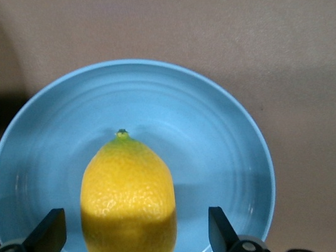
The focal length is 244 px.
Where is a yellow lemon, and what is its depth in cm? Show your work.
Location: (128, 209)
Opposite edges: (80, 200), (174, 200)
Apparent size = 174 − 80 = 94 px
Actual size ≈ 5.5 cm
Distance = focal length × actual size ÷ apparent size = 244 × 5.5 ÷ 94 = 14.3 cm
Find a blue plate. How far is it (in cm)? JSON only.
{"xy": [215, 134], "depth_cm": 17.0}
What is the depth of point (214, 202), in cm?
18.1
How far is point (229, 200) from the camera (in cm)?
18.0
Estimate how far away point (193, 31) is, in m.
0.168
